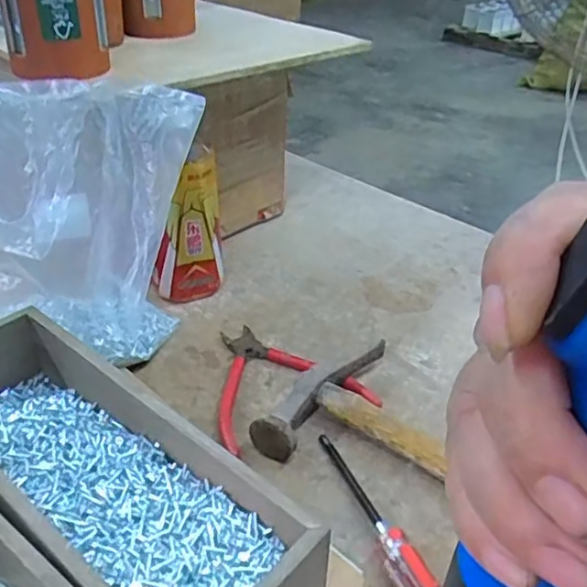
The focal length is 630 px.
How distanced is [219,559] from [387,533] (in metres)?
0.109

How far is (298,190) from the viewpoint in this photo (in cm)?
80.5

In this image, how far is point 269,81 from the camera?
62.7cm

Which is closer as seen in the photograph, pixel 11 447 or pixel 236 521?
pixel 236 521

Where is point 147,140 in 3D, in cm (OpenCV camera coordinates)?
(-11.0, -11.6, 47.5)

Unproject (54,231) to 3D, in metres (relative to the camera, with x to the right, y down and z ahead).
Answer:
(-0.171, -0.045, 0.450)

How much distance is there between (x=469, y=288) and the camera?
2.104 feet

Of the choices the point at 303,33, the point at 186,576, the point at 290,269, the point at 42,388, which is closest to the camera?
the point at 186,576

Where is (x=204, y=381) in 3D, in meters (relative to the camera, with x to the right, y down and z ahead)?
(-0.072, 0.071, 0.518)

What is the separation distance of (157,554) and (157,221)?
0.245m

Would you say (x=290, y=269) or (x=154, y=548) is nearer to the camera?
(x=154, y=548)

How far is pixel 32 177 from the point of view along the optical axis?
45.3 cm

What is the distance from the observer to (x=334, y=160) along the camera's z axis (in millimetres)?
2501

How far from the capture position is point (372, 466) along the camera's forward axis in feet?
1.487

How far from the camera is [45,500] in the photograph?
14.75 inches

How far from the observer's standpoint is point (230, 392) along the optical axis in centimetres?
49.5

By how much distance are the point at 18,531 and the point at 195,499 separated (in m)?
0.095

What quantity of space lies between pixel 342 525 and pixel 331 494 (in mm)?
24

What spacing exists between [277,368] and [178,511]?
18.4 centimetres

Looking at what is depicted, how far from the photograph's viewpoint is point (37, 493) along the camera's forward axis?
37.7cm

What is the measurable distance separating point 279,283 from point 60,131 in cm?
26.6

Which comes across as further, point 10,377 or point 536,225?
point 10,377

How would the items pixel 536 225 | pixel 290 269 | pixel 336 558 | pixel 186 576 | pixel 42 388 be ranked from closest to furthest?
1. pixel 536 225
2. pixel 186 576
3. pixel 336 558
4. pixel 42 388
5. pixel 290 269
